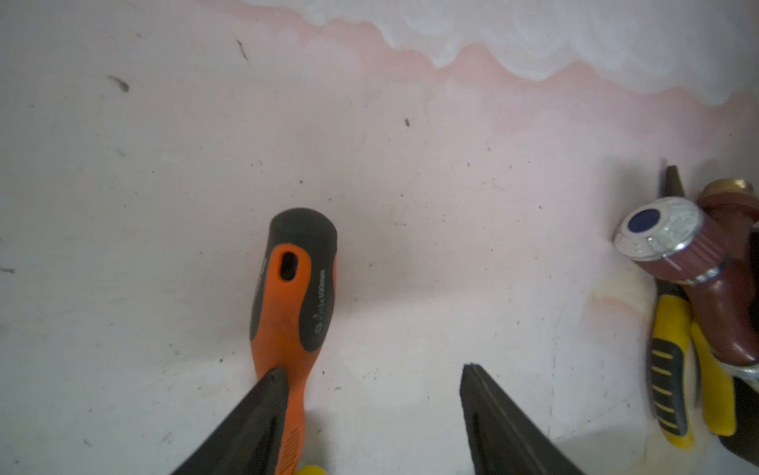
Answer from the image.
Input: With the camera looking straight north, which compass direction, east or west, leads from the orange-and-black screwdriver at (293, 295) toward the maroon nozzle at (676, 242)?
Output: east
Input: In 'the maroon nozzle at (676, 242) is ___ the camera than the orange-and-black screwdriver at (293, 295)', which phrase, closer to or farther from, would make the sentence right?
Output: farther from
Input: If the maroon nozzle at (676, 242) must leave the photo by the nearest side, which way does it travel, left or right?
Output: right
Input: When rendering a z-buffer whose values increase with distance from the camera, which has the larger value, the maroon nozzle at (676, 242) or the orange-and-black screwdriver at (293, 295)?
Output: the maroon nozzle
